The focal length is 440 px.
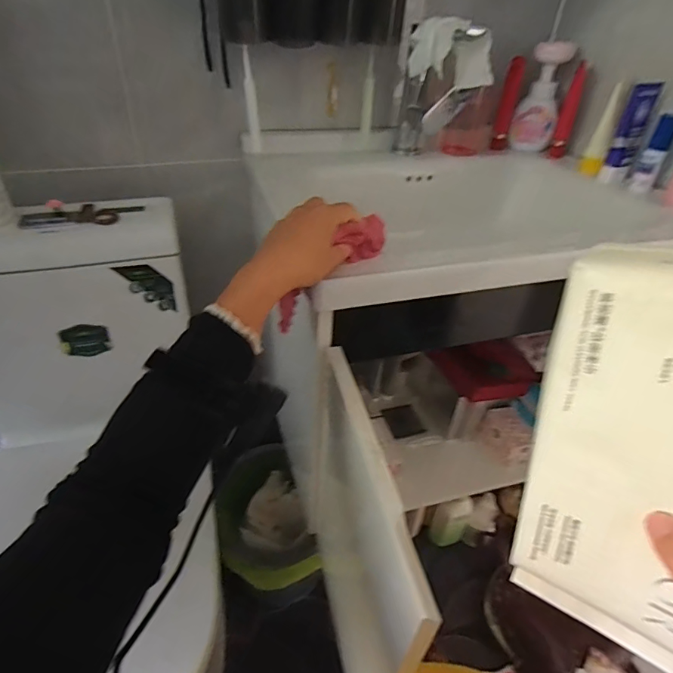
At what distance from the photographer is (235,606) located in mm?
902

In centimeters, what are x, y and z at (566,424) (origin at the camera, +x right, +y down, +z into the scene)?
(13.2, 5.0, 26.0)

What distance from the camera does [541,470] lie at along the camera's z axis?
27.7 cm

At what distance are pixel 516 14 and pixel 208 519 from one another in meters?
1.033

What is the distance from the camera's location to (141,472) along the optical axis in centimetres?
32.6

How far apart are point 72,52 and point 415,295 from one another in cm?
69.0

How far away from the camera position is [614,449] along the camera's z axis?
0.245 m

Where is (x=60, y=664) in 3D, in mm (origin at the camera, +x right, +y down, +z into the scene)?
(-162, 192, 245)

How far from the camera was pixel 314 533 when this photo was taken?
0.760 metres

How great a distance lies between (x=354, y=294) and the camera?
457mm

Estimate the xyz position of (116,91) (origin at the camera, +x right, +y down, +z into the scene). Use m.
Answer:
(-0.354, -0.393, 0.693)

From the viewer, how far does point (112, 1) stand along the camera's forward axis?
0.639 m

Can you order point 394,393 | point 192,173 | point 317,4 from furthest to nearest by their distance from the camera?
point 394,393 > point 192,173 > point 317,4

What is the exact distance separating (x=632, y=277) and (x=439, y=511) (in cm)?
94.3

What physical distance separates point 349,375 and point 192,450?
0.588 ft

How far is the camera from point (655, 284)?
0.219m

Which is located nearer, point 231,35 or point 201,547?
point 201,547

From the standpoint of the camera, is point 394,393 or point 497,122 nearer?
point 497,122

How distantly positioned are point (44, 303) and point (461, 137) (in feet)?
2.667

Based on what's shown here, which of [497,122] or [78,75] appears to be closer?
[78,75]

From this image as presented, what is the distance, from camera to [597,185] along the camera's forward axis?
76.4 cm

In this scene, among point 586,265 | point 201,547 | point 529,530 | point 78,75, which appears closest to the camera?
point 586,265

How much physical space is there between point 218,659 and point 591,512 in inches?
33.10
